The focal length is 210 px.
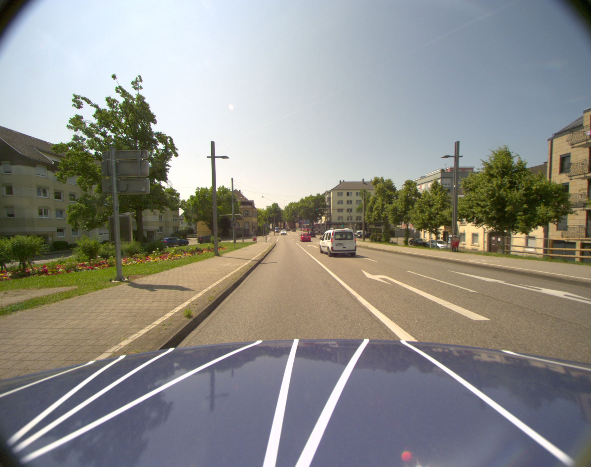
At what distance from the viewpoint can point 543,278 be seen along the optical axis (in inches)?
269

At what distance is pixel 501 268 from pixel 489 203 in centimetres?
696

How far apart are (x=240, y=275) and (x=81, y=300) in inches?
168

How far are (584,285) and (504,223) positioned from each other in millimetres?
9388

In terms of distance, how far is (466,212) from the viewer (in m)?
15.4

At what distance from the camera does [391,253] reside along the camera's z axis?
1684 cm

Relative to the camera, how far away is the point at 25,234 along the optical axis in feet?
86.7

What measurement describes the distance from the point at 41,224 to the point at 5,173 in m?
7.12

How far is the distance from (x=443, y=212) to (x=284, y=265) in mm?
14630

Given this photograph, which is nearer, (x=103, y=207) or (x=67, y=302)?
(x=67, y=302)

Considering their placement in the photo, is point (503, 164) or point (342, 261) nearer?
point (342, 261)

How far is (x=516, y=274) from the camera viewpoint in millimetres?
7565

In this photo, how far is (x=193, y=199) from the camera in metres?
53.8

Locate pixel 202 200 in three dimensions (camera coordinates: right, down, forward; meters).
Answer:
(-23.16, -8.69, 51.24)

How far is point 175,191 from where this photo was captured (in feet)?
86.2

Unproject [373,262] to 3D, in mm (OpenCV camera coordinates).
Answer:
(4356, 1476, 11714)

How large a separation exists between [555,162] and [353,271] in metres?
26.5

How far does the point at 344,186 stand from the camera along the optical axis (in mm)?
74148

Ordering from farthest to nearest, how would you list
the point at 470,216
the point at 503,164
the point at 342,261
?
the point at 470,216, the point at 503,164, the point at 342,261

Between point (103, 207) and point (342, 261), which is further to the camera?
point (103, 207)

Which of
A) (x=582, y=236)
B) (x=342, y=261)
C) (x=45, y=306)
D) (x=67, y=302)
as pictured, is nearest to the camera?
(x=45, y=306)

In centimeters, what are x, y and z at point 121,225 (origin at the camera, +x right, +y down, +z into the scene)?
(-1249, -74, 1477)

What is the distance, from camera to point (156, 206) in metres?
21.6
